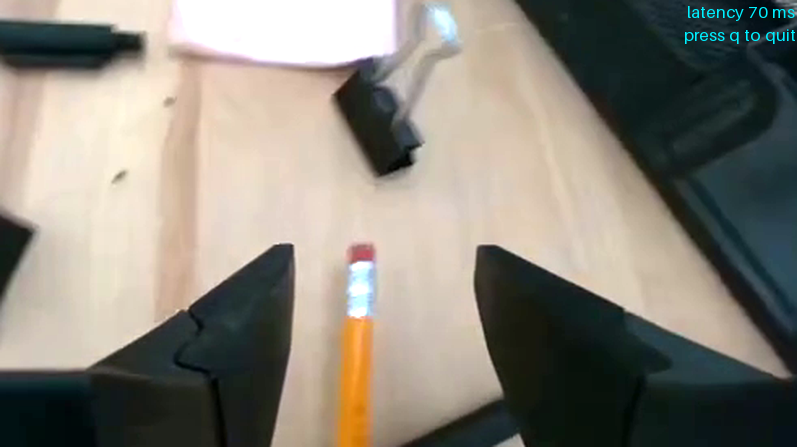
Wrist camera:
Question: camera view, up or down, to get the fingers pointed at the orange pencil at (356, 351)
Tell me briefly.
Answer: That's a move down.

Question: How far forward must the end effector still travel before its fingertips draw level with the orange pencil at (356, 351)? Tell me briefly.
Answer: Looks like 0.6 in.

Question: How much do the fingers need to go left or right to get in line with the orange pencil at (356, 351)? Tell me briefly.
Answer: It comes to 0.2 in to the left.

